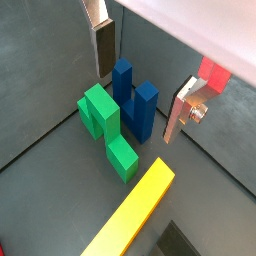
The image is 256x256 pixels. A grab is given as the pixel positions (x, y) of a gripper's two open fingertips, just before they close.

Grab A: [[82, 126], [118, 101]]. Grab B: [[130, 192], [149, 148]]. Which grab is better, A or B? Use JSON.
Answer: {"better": "A", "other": "slips"}

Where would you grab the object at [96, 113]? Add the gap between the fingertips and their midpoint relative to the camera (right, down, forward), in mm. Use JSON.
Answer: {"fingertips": [[84, 129], [119, 102]], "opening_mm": 77, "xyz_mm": [-40, -19, 286]}

